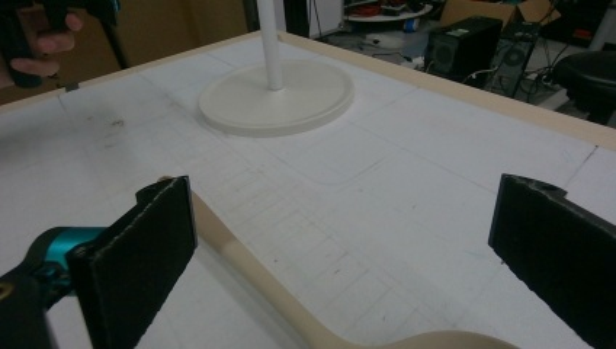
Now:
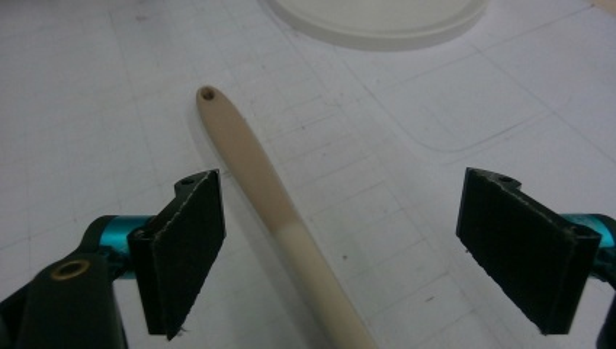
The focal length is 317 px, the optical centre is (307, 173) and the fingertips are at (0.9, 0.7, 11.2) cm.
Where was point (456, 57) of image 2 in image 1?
[338, 129]
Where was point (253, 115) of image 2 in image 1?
[201, 190]
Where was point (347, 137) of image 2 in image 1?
[269, 189]
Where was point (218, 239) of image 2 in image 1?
[188, 248]
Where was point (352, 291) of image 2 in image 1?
[283, 280]
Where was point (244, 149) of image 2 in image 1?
[195, 208]
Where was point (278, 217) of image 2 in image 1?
[222, 240]
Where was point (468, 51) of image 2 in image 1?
[345, 124]
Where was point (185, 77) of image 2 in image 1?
[146, 177]
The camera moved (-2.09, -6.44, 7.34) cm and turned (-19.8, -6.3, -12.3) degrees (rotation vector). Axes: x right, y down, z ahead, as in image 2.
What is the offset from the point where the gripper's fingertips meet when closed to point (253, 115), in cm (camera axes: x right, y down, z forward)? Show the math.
Same point in image 1: (201, 190)
Lens distortion: small
Corrected for the turn = (201, 190) rotated by (19.8, 6.3, 12.3) degrees = (245, 59)
Disparity in y = 59 - 115 = -56 px
Pixels from centre = 59 - 173 = -114 px
Depth = (focal length * move down - pixels from centre * move ahead) / disparity = (317 * (-6.44) - (-114) * 7.34) / (-56) = (-2041.48 - (-836.76)) / (-56) = -1204.72 / (-56) = 21.5 cm
Right of the camera = (x - centre x) * depth / focal length = (253 - 307) * 21.5 / 317 = -3.7 cm
Down from the camera = (y - centre y) * depth / focal length = (115 - 173) * 21.5 / 317 = -3.9 cm
Offset = (right, down, depth) - fingertips = (-3.7, -3.9, 21.5) - (0.9, 0.7, 11.2) = (-4.6, -4.6, 10.3) cm
Would closing now pinch that exact spot? no
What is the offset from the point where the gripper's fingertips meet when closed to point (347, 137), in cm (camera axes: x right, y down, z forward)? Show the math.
Same point in image 1: (269, 189)
Lens distortion: small
Corrected for the turn = (269, 189) rotated by (19.8, 6.3, 12.3) degrees = (313, 73)
Disparity in y = 73 - 137 = -64 px
Pixels from centre = 73 - 173 = -100 px
Depth = (focal length * move down - pixels from centre * move ahead) / disparity = (317 * (-6.44) - (-100) * 7.34) / (-64) = (-2041.48 - (-734)) / (-64) = -1307.48 / (-64) = 20.4 cm
Right of the camera = (x - centre x) * depth / focal length = (347 - 307) * 20.4 / 317 = 2.6 cm
Down from the camera = (y - centre y) * depth / focal length = (137 - 173) * 20.4 / 317 = -2.3 cm
Offset = (right, down, depth) - fingertips = (2.6, -2.3, 20.4) - (0.9, 0.7, 11.2) = (1.7, -3.0, 9.2) cm
Would closing now pinch that exact spot? no
